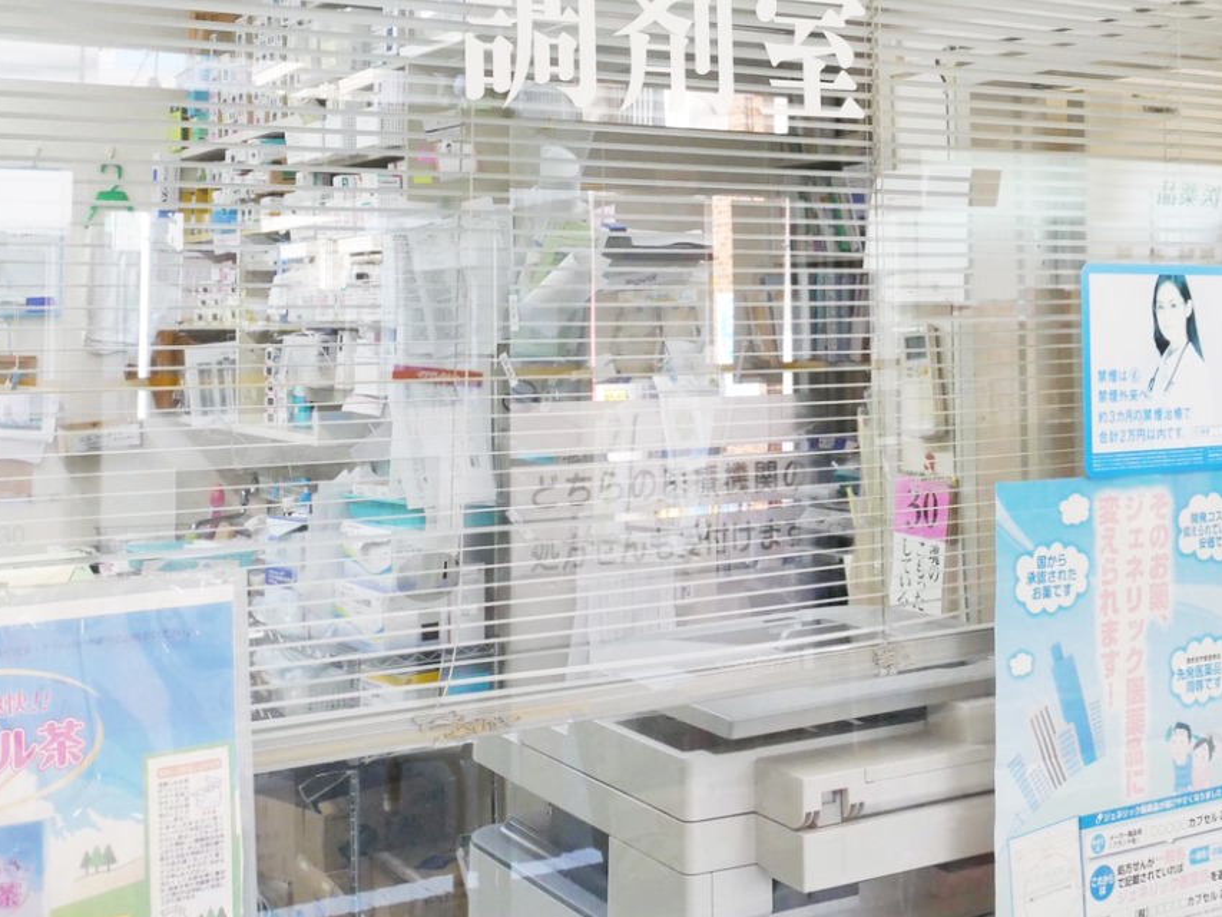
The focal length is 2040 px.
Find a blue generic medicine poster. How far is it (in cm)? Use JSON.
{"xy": [1168, 368], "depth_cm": 184.8}
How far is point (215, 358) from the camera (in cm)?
143.1
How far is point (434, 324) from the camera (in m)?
1.51
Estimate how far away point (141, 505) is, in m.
1.41
